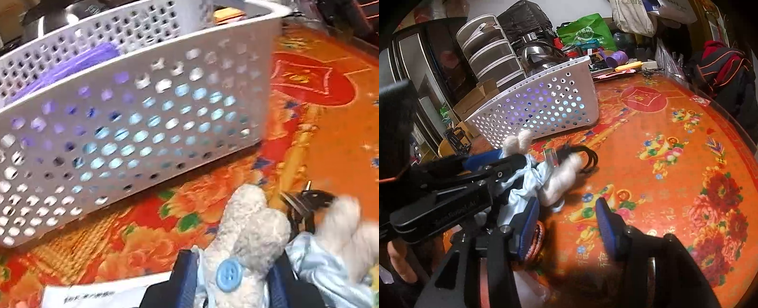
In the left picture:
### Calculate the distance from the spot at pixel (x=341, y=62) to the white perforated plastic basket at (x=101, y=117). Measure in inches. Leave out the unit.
14.3

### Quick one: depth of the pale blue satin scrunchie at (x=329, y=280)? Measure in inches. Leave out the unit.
4.1

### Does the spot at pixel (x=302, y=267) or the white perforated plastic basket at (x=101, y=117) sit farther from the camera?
white perforated plastic basket at (x=101, y=117)

